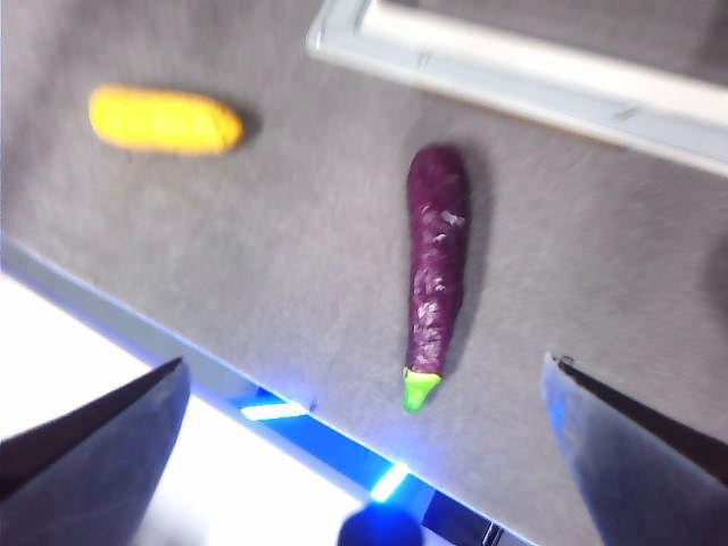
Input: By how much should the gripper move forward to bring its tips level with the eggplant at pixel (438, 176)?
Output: 196 millimetres
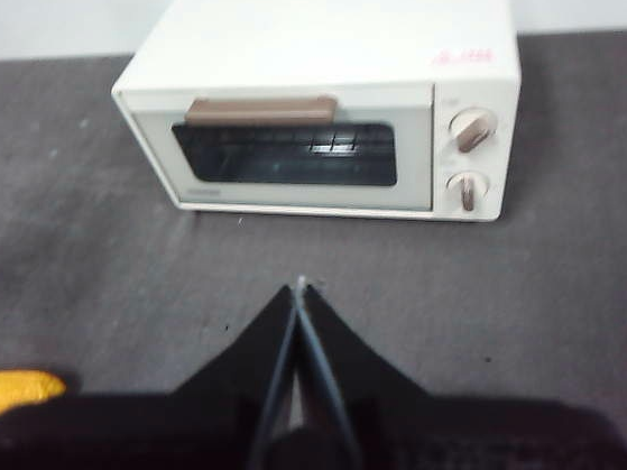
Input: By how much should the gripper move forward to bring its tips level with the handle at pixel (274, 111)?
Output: 308 millimetres
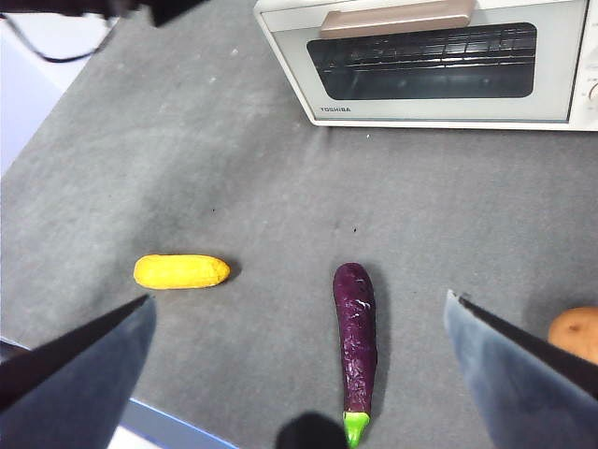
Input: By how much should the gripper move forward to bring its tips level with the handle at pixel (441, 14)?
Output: 261 millimetres
